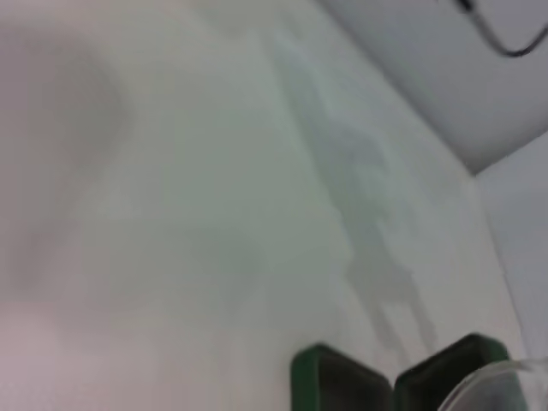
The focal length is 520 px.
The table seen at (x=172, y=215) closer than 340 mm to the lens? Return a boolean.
True
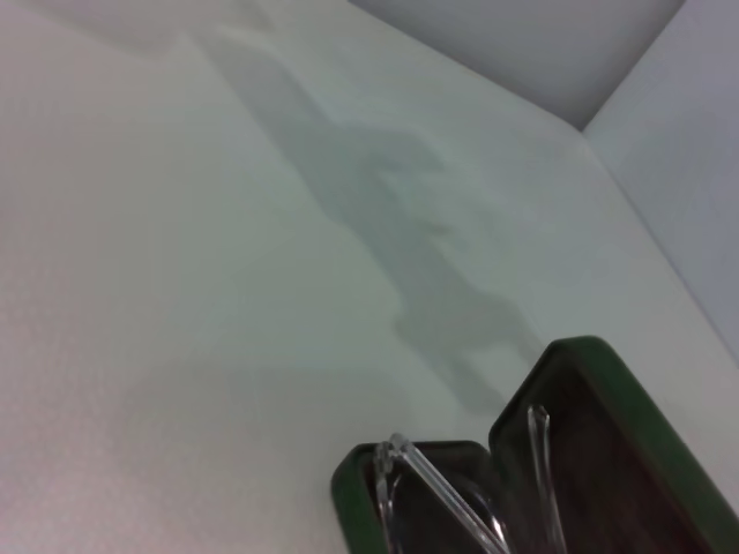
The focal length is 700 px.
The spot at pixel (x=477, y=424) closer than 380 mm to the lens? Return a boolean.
True
